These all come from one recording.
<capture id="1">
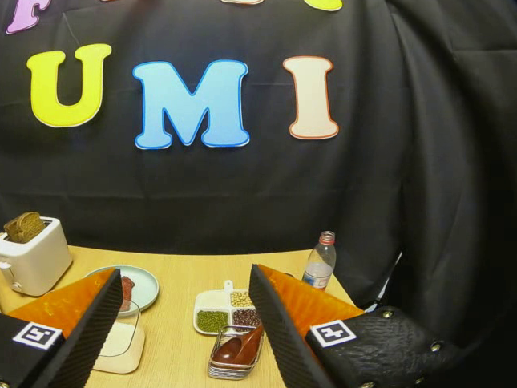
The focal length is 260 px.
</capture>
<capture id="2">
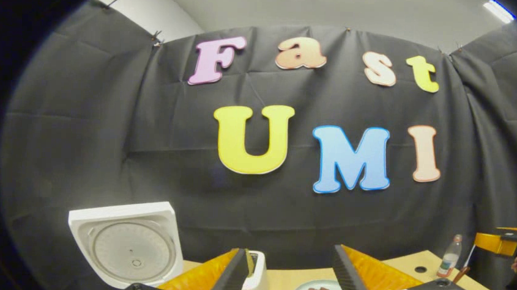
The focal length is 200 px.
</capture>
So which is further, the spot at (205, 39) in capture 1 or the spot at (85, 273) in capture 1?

spot at (205, 39) in capture 1

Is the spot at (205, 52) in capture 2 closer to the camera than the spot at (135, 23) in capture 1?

nope

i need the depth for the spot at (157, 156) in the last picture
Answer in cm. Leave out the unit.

86.8

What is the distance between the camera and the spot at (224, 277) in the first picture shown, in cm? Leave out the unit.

63.6

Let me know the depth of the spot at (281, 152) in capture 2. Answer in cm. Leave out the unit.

80.5

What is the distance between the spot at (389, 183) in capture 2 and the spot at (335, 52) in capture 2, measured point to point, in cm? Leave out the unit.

77.3

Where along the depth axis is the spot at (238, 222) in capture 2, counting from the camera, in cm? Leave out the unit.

79.1

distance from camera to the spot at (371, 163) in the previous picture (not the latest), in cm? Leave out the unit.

81.0

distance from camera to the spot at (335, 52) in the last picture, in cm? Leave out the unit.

83.0

